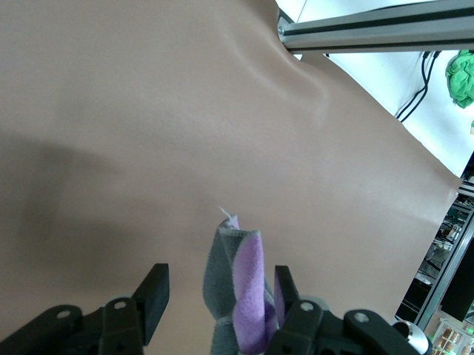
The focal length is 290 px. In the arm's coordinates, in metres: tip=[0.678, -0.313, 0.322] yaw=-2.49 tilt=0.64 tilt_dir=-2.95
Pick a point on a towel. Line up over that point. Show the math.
Towel: pixel (241, 284)
Going straight down, the gripper lands at: (108, 160)
Offset right in the image ≈ 0.015 m
Offset up in the image ≈ -0.007 m
Image right, in the arm's axes = (cos(yaw), sin(yaw)) = (cos(-2.49), sin(-2.49)) = (-0.795, -0.606)
Image up, in the arm's axes = (-sin(yaw), cos(yaw)) = (0.606, -0.795)
Move = offset right × image right + offset up × image up = 0.015 × (-0.795, -0.606) + (-0.007) × (0.606, -0.795) = (-0.016, -0.004) m
New position = tip + move = (0.678, -0.313) + (-0.016, -0.004) = (0.662, -0.317) m
Distance to move = √((-0.016)² + (-0.004)²) = 0.016 m
Lined up before the move (within 0.02 m)? 0.016 < 0.02, so yes
